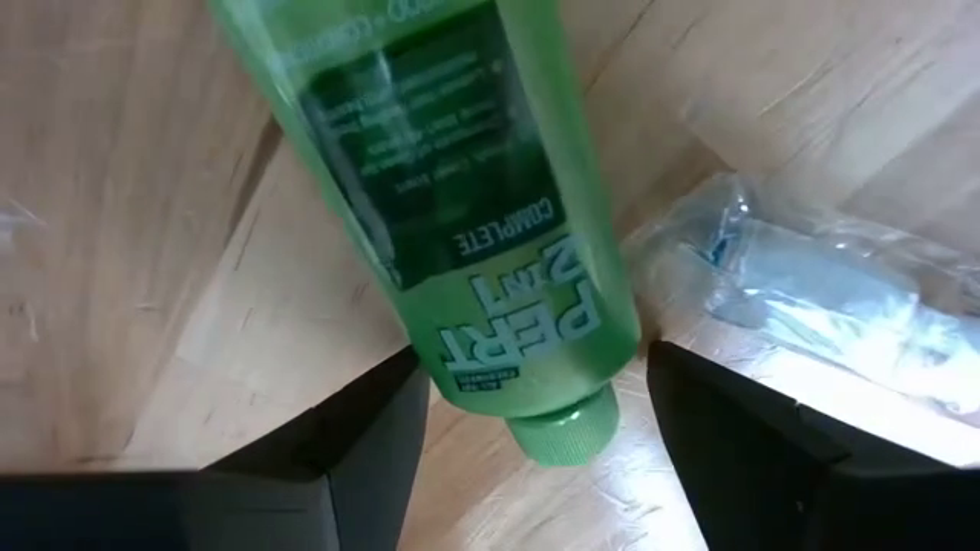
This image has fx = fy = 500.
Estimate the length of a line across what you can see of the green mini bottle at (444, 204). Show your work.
Physical size ≈ 3.8 cm
Endpoints: (364, 252), (584, 122)
Apparent size = √((584 - 364)² + (252 - 122)²) = 256 px
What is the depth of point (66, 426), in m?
0.118
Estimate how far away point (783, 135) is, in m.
0.085
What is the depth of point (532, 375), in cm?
8.1
